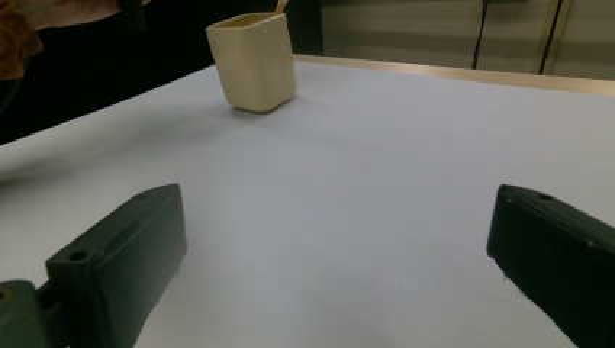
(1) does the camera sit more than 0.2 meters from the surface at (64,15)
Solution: yes
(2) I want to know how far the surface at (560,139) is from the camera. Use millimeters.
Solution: The depth is 276 millimeters.
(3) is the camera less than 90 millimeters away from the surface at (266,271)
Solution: no
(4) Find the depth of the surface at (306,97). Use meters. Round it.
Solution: Depth: 0.44 meters.
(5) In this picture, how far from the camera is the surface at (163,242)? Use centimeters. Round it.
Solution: Roughly 8 centimeters from the viewpoint.
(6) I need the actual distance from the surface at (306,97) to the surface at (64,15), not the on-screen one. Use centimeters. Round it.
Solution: About 28 centimeters apart.
